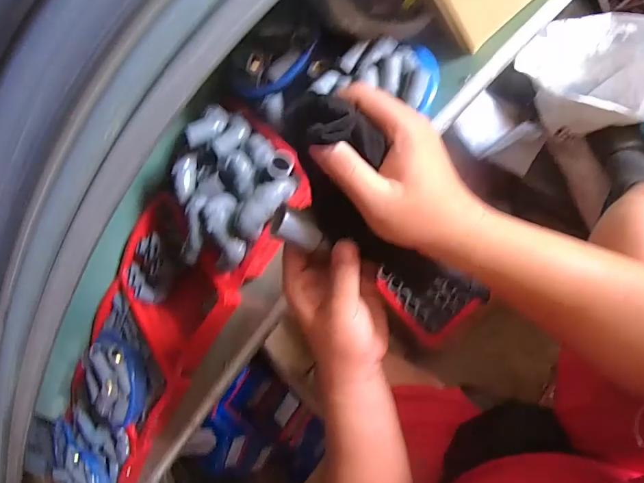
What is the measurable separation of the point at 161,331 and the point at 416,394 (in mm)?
464

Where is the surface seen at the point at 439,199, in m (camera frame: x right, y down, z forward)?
(0.077, -0.028, 0.270)

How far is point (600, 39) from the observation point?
23.18 inches

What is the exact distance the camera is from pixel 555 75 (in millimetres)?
620

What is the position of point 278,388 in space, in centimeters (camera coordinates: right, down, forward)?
(-12.6, 36.1, 100.8)

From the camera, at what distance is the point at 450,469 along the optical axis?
498 millimetres

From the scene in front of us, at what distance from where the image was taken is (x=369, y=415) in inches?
14.14

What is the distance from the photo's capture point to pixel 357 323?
32.9cm

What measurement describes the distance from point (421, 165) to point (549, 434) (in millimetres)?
432

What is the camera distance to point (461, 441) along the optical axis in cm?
48.4

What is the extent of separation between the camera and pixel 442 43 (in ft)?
1.770

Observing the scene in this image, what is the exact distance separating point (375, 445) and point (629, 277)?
26.8 cm

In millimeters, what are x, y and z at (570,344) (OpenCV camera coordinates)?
(178, 81, 267)

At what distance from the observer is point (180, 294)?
75.0 centimetres

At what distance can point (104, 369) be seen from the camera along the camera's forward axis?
62.6 centimetres
